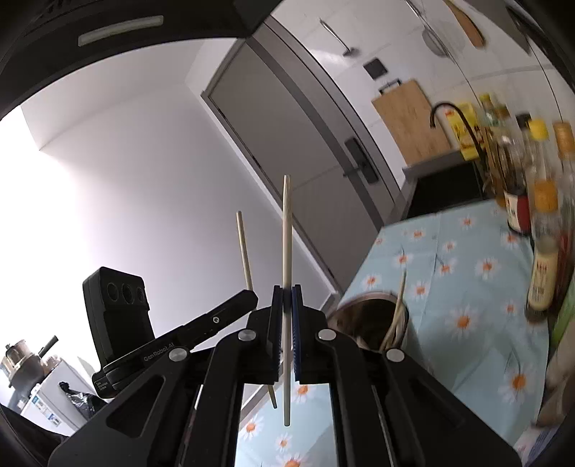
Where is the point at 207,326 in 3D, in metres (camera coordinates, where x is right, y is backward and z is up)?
(-0.060, -0.154, -0.068)

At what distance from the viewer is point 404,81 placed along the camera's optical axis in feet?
2.263

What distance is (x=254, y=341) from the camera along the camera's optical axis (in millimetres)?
81

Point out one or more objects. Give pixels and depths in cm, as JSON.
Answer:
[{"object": "grey door", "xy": [309, 144], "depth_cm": 125.5}, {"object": "round holder", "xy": [370, 319], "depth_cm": 24.4}]

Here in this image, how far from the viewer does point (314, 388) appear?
0.332m

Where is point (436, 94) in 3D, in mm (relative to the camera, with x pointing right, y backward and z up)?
(662, -633, 629)

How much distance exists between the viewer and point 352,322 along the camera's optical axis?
0.249 m

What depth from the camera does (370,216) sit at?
1302 millimetres

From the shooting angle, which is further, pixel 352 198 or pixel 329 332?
pixel 352 198

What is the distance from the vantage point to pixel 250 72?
3.674ft

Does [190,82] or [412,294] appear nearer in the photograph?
[412,294]

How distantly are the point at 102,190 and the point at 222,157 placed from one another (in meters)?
0.927

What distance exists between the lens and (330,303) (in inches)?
76.92

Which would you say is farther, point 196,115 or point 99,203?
point 196,115

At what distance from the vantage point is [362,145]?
3.460ft

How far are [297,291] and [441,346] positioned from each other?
30.4 cm

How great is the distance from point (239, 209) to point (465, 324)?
1.529m

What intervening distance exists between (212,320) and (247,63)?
151.7 centimetres
